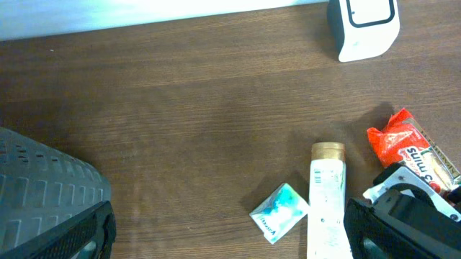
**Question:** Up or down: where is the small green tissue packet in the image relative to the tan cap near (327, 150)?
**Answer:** Down

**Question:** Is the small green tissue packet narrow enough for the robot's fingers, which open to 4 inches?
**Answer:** Yes

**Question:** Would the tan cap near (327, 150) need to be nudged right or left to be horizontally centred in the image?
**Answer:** Left

